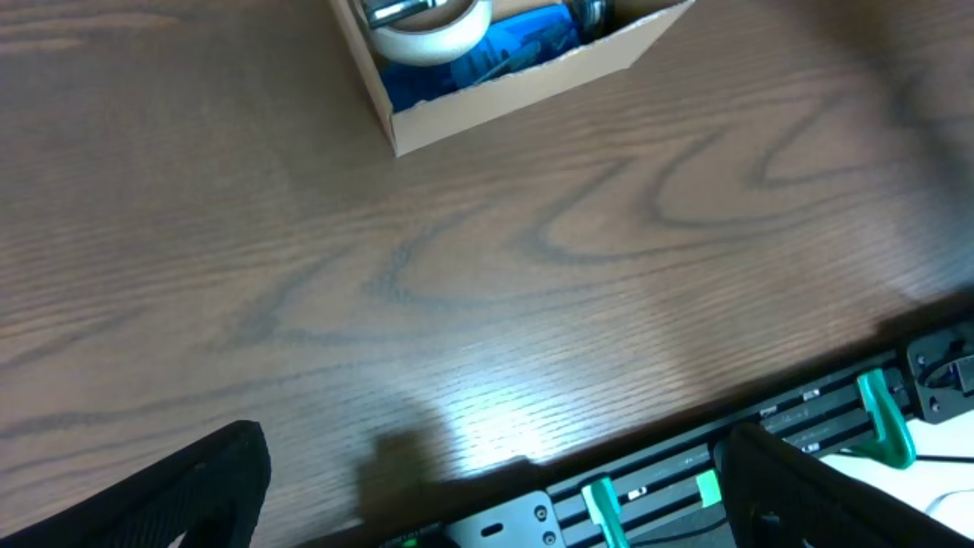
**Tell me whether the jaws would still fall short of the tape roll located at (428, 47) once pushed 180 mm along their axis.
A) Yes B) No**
A)

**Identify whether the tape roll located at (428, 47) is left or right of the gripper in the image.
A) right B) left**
B)

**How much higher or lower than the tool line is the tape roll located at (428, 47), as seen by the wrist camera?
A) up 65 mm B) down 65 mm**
A)

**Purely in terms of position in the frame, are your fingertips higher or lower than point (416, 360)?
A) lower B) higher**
A)

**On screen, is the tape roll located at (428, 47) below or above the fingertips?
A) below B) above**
B)

